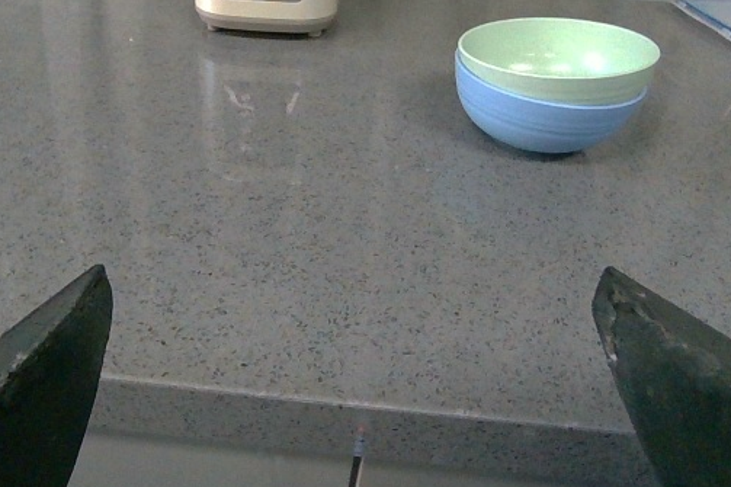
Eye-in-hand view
Does the end effector need a leftward or rightward shift to align with the green bowl at pixel (566, 61)? Answer in a sentence.
To bring the tool in line with the green bowl at pixel (566, 61), nudge it right.

Does the end effector need a leftward or rightward shift to align with the blue bowl at pixel (521, 121)? Answer in a sentence.
To bring the tool in line with the blue bowl at pixel (521, 121), nudge it right.

What advance is still needed to bring the fingertips level with the blue bowl at pixel (521, 121)? Answer in a sentence.
In the gripper's forward direction, the gap from the tips to the blue bowl at pixel (521, 121) measures 277 mm.

Checking: how far is the green bowl at pixel (566, 61) from my camera right now? Answer in a sentence.
The depth of the green bowl at pixel (566, 61) is 462 mm.

